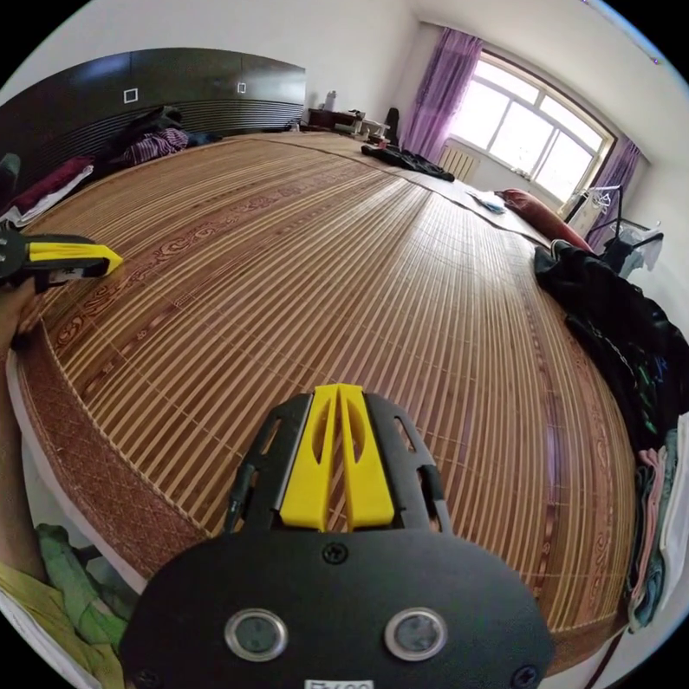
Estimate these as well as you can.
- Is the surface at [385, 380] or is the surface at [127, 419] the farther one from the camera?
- the surface at [385, 380]
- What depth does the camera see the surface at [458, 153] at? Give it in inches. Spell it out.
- one hundred twenty-eight inches
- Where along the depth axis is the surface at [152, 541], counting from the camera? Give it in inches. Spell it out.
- four inches
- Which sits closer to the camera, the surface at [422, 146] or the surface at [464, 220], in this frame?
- the surface at [464, 220]
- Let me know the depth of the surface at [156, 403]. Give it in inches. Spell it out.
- seven inches
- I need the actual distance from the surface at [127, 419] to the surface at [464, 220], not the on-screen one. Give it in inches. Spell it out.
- thirty-six inches
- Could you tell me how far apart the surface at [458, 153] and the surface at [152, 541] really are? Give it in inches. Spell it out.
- two hundred one inches
